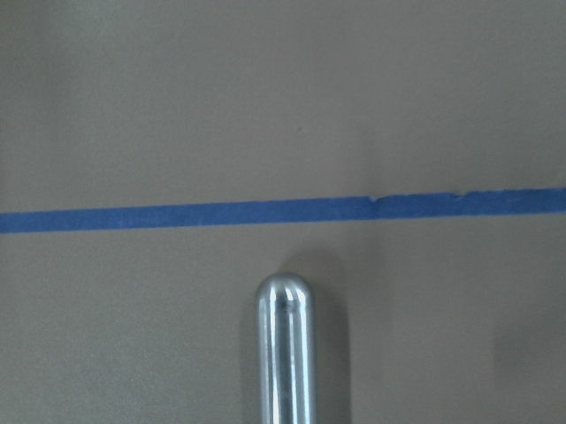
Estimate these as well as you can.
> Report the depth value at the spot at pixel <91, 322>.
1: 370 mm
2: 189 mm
2
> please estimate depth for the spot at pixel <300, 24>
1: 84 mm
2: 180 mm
2
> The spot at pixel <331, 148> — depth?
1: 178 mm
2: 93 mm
1
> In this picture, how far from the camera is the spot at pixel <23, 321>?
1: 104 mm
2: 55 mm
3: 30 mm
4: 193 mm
4
